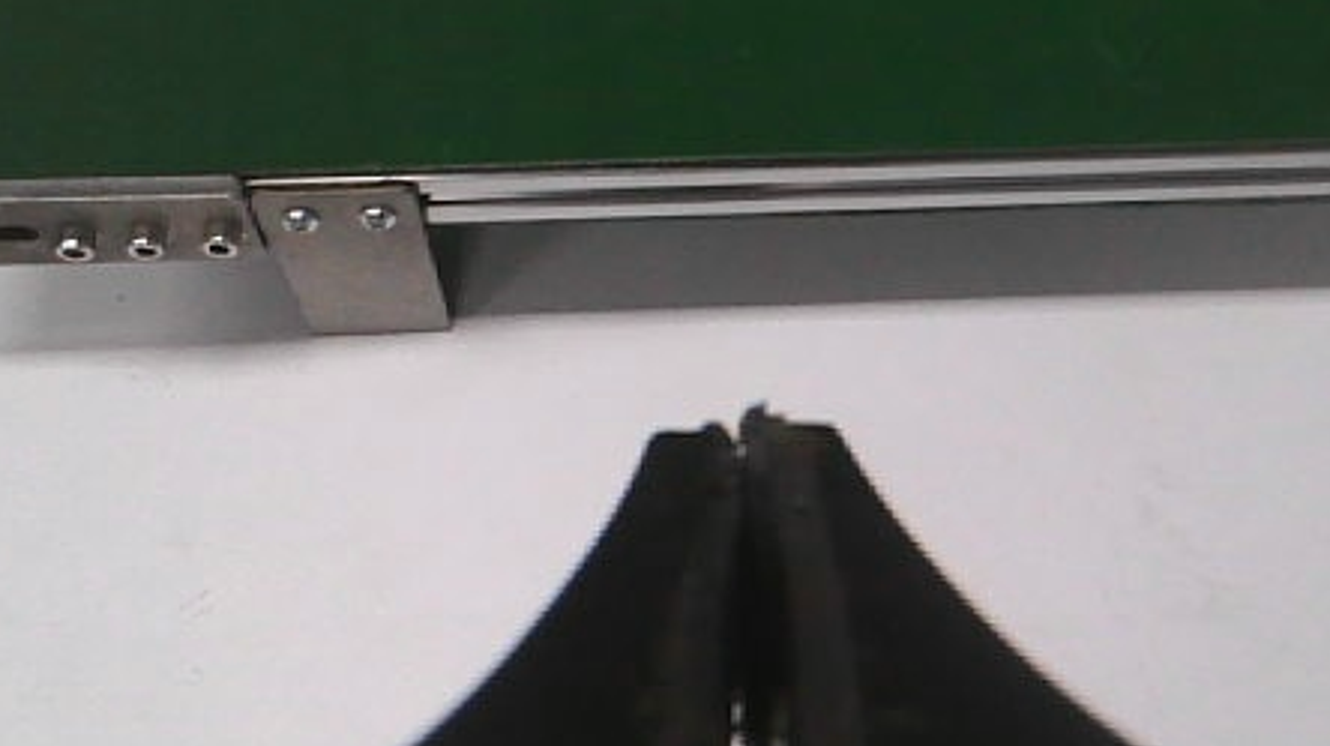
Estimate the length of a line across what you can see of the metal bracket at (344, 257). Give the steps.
Actual size ~ 3.4 cm
Edges: (274, 257), (432, 257)
Apparent size = 432 - 274 = 158 px
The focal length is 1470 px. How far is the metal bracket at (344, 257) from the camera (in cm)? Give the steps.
Distance from the camera = focal length * actual size / apparent size = 1470 * 3.4 / 158 = 31.6 cm
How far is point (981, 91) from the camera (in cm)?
32.5
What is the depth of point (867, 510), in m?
0.10
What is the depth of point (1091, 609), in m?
0.34
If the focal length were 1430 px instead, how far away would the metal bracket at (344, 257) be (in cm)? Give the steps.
Distance from the camera = focal length * actual size / apparent size = 1430 * 3.4 / 158 = 30.8 cm
